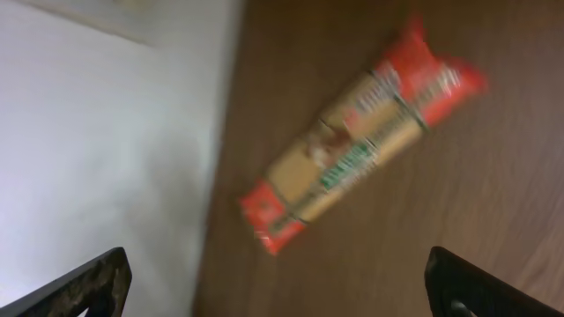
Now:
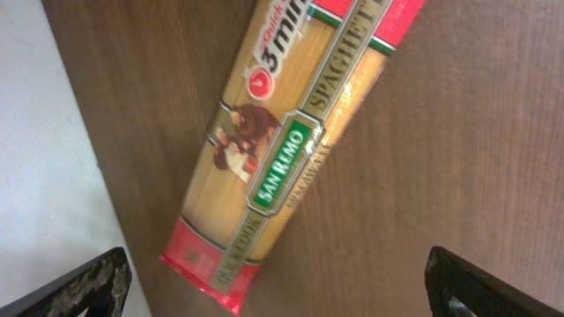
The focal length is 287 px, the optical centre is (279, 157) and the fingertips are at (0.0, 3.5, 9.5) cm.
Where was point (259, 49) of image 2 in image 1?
[356, 101]
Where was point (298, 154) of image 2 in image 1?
[356, 161]
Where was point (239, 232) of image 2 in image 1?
[302, 198]
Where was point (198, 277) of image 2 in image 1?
[261, 221]
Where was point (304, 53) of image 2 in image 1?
[382, 112]
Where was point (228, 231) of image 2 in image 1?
[295, 195]
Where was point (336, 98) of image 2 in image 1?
[388, 139]
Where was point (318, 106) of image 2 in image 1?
[378, 140]
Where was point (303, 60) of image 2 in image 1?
[379, 115]
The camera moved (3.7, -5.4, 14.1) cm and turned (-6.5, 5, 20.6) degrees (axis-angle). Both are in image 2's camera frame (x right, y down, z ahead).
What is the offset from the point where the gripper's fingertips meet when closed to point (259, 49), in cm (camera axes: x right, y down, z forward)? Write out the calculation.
In image 1: (356, 101)
Lens distortion: small
Without the rotation = (356, 101) rotated by (6.5, -5, -20.6) degrees = (302, 48)
Shift in x = 302 - 259 = 43 px
Pixels from centre = 302 - 279 = 23 px
Depth = (focal length × move right - pixels from centre × move ahead) / shift = (287 × 3.7 - 23 × 14.1) / 43 = (1061.9 - 324.3) / 43 = 737.6 / 43 = 17.2 cm
Right of the camera = (x - centre x) × depth / focal length = (259 - 279) × 17.2 / 287 = -1.2 cm
Down from the camera = (y - centre y) × depth / focal length = (49 - 157) × 17.2 / 287 = -6.5 cm
From the fingertips = (right, down, depth) - fingertips = (-1.2, -6.5, 17.2) - (0.0, 3.5, 9.5) = (-1.2, -10.0, 7.7) cm
Between the fingers? no
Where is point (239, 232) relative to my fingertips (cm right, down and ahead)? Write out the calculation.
In image 1: (302, 198)
Lens distortion: small
Without the rotation = (302, 198) rotated by (6.5, -5, -20.6) degrees = (284, 160)
Shift in y = 160 - 232 = -72 px
Pixels from centre = 160 - 157 = 3 px
Depth = (focal length × move down - pixels from centre × move ahead) / shift = (287 × (-5.4) - 3 × 14.1) / (-72) = (-1549.8 - 42.3) / (-72) = -1592.1 / (-72) = 22.1 cm
Right of the camera = (x - centre x) × depth / focal length = (239 - 279) × 22.1 / 287 = -3.1 cm
Down from the camera = (y - centre y) × depth / focal length = (232 - 157) × 22.1 / 287 = 5.8 cm
From the fingertips = (right, down, depth) - fingertips = (-3.1, 5.8, 22.1) - (0.0, 3.5, 9.5) = (-3.1, 2.3, 12.6) cm
Between the fingers? no
